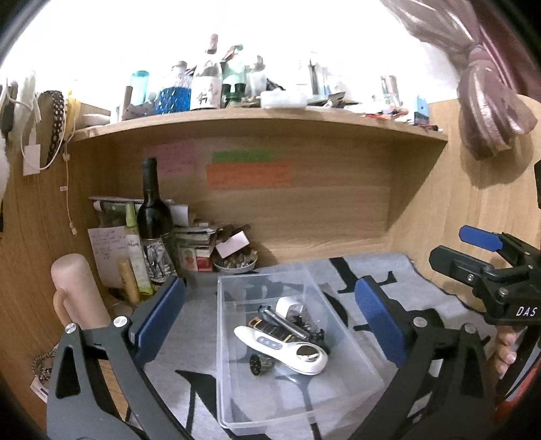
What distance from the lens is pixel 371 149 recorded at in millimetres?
516

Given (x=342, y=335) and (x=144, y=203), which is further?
(x=144, y=203)

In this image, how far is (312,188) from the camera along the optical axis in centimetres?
52.9

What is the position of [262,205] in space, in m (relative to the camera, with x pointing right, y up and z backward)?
(-0.021, 0.033, -0.525)

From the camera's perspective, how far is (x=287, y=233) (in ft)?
1.815

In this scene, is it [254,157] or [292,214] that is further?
[292,214]

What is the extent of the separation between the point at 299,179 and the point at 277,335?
1.215ft

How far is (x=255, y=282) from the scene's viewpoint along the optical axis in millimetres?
353

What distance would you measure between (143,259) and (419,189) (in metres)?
0.653

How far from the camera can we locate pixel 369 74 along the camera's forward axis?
1.553 ft

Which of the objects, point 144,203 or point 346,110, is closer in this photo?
point 346,110

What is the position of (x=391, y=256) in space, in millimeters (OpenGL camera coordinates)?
(337, -103, -504)

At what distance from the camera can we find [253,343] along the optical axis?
0.870ft

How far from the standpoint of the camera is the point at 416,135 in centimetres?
31.9

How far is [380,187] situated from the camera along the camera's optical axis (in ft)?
1.809

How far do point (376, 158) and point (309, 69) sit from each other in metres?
0.309

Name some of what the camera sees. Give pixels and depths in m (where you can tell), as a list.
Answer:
- small white adapter (284, 305): 0.327 m
- wine bottle (154, 220): 0.316 m
- clear plastic bin (233, 420)
- pink cylinder (78, 294)
- grey mat (200, 325): 0.314 m

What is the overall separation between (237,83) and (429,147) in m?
0.454
